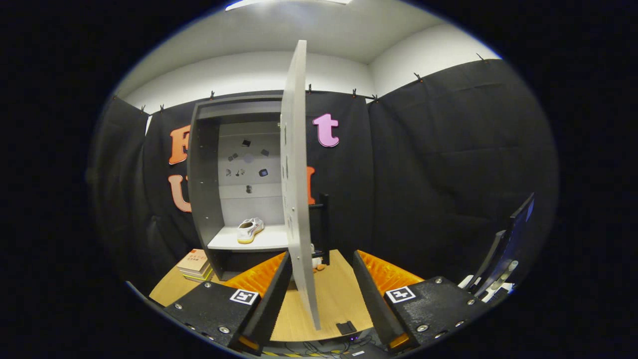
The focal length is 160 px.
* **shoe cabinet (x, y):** 205,189
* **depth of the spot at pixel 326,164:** 1.151 m
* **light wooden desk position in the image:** 339,294
